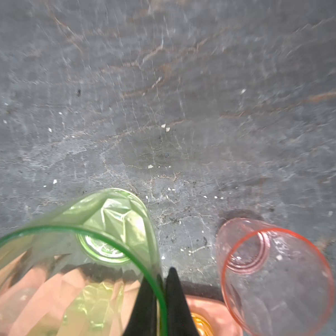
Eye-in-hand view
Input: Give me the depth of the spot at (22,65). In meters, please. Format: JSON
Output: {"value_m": 0.270}
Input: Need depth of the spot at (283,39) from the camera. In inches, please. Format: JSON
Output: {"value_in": 9.6}
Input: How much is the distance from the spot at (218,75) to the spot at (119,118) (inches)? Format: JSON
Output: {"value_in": 5.6}
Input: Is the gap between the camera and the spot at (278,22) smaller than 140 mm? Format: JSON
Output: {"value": false}
